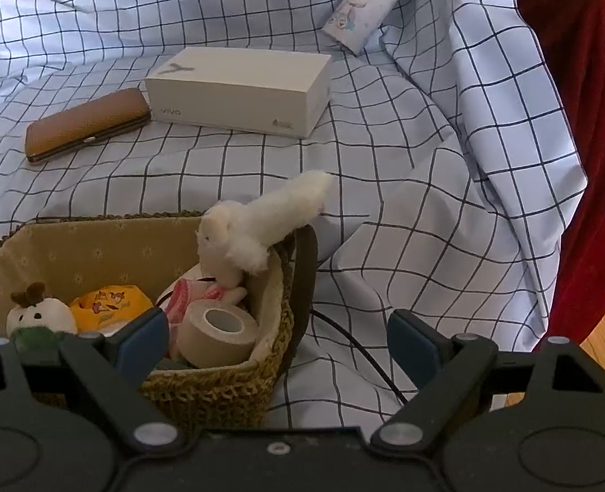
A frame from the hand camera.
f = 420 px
Estimate the distance that separates the white rabbit plush seen at (x=260, y=222) and the white box seen at (x=240, y=90). Report lengths in meters. Answer in a sentence.
The direct distance between the white rabbit plush seen at (x=260, y=222) and the white box seen at (x=240, y=90) works out to 0.169 m.
I'd like the distance from the camera to the brown case seen at (x=86, y=124). Report lengths in meters. Answer in a sentence.
The range from the camera to the brown case seen at (x=86, y=124) is 0.400 m.
Camera distance of the white box seen at (x=240, y=90)? Report lengths in meters. Answer in a sentence.
The depth of the white box seen at (x=240, y=90) is 0.369 m.
Depth to the woven basket seen at (x=215, y=390), please. Report lengths in meters. Answer in a sentence.
The woven basket seen at (x=215, y=390) appears at a camera distance of 0.179 m.
